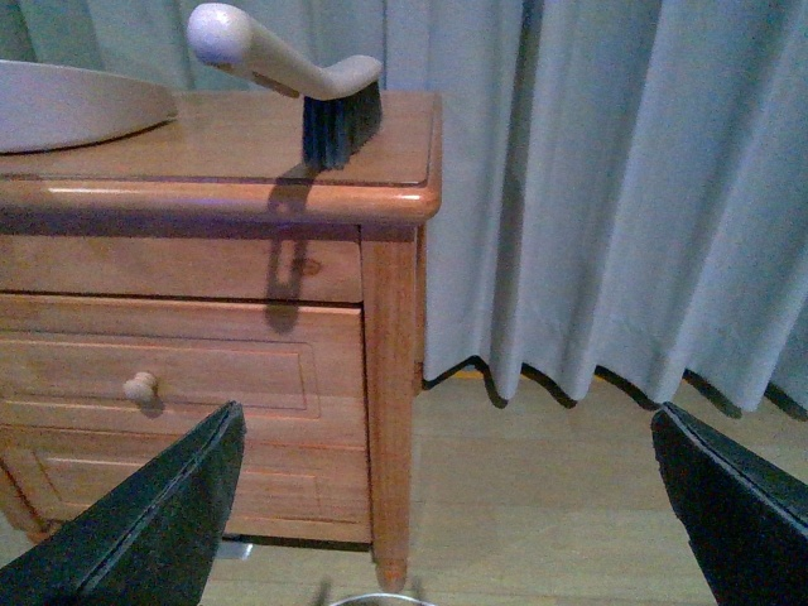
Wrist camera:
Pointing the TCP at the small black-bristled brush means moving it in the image up.
